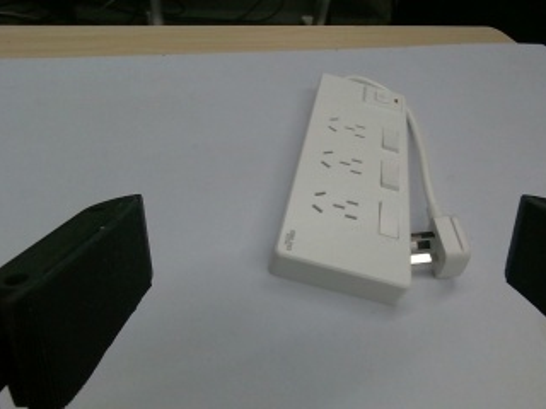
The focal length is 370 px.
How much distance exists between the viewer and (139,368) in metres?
0.195

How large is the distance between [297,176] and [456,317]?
14.3 cm

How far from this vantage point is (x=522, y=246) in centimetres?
8.4

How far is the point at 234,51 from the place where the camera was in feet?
1.363

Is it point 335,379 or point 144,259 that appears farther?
point 335,379

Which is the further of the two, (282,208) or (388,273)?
(282,208)

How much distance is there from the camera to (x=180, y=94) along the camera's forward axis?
0.340m

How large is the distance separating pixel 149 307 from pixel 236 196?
0.319 feet

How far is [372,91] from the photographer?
34.4 centimetres

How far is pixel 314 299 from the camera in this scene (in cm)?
23.0

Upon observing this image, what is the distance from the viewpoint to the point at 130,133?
0.301m

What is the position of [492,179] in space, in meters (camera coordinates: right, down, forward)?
(0.202, -0.023, 0.324)

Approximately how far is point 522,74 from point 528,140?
0.540 ft

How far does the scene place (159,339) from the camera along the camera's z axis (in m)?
0.205

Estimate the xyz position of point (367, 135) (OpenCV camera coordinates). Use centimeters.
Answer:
(7.9, -5.8, 30.2)

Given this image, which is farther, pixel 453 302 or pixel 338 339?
pixel 453 302

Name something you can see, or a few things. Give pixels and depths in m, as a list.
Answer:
- strip (347, 181): 0.265 m

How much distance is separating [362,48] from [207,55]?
0.627ft
